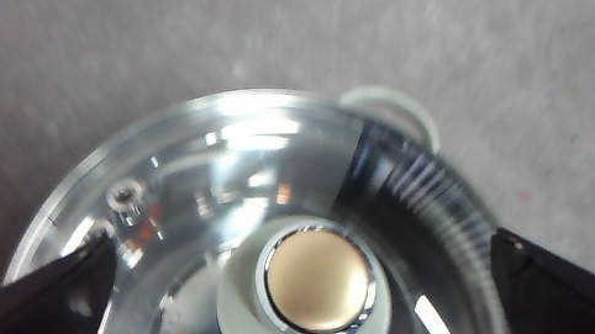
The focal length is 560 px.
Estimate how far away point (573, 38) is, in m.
0.582
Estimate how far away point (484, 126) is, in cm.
50.5
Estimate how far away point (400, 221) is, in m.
0.336
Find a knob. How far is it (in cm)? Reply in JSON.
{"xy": [319, 284], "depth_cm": 21.0}
